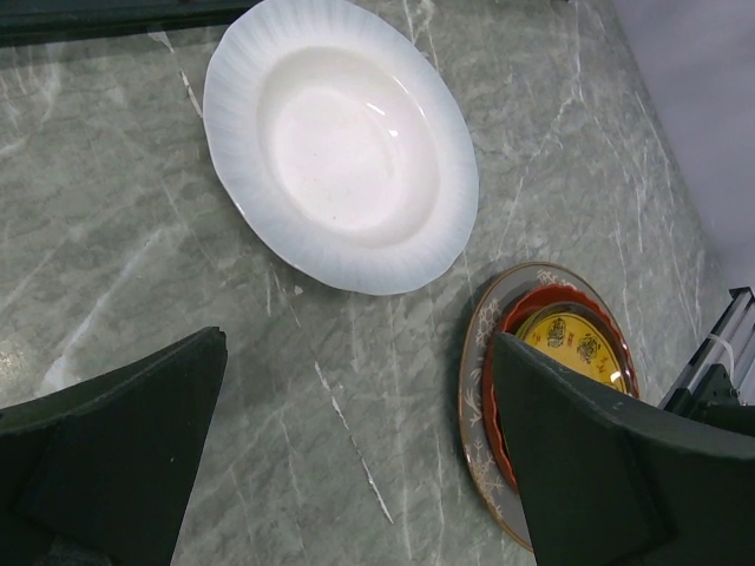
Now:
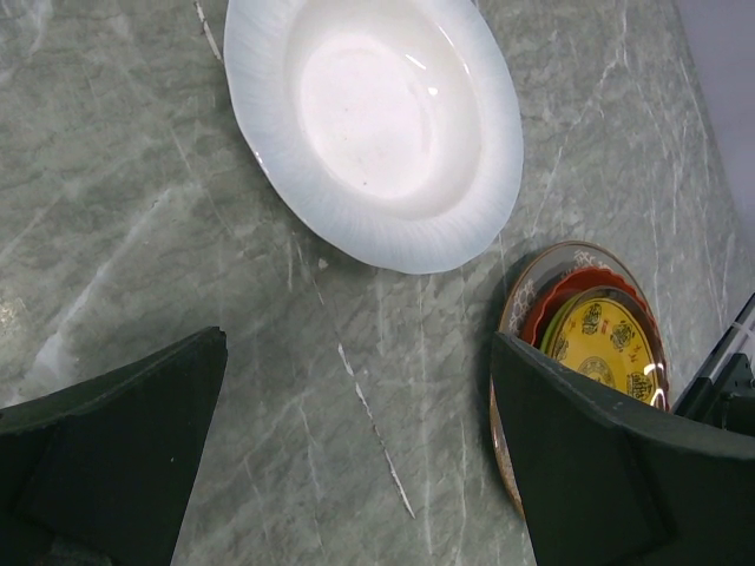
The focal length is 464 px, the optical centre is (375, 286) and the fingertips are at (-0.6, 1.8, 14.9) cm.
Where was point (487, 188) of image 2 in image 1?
[446, 216]
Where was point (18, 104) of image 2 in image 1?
[31, 164]
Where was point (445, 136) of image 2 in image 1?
[407, 172]
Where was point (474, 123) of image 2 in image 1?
[432, 159]
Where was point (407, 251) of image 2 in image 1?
[372, 275]
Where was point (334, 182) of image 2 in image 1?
[305, 218]
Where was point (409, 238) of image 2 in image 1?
[374, 264]
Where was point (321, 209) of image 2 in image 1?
[291, 241]
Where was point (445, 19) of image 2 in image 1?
[400, 71]
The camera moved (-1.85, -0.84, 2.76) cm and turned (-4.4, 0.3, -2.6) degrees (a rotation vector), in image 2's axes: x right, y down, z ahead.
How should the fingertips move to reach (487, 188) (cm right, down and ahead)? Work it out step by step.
Match in image 1: (446, 216)
Lens distortion: small
Corrected for the turn = (446, 216) rotated by (4.4, -0.3, 2.6) degrees = (448, 182)
Parallax in x = 448 - 487 = -39 px
Pixels from centre = 448 - 375 = 73 px
Depth = (focal length * move right - pixels from centre * move ahead) / parallax = (464 * (-1.85) - 73 * 2.76) / (-39) = (-858.4 - 201.48) / (-39) = -1059.88 / (-39) = 27.2 cm
Right of the camera = (x - centre x) * depth / focal length = (487 - 375) * 27.2 / 464 = 6.6 cm
Down from the camera = (y - centre y) * depth / focal length = (188 - 286) * 27.2 / 464 = -5.7 cm
From the fingertips = (right, down, depth) - fingertips = (6.6, -5.7, 27.2) - (-0.6, 1.8, 14.9) = (7.2, -7.5, 12.3) cm
Would closing now pinch that exact spot? no
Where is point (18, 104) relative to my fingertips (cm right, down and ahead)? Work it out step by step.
Match in image 1: (31, 164)
Lens distortion: small
Corrected for the turn = (31, 164) rotated by (4.4, -0.3, 2.6) degrees = (25, 108)
Parallax in x = 25 - 18 = 7 px, too small to triangulate
Depth ≈ 17.3 cm
Right of the camera ≈ -13.5 cm
Down from the camera ≈ -6.9 cm
From the fingertips = (right, down, depth) - fingertips = (-13.5, -6.9, 17.3) - (-0.6, 1.8, 14.9) = (-12.9, -8.7, 2.4) cm
Would closing now pinch that exact spot? no
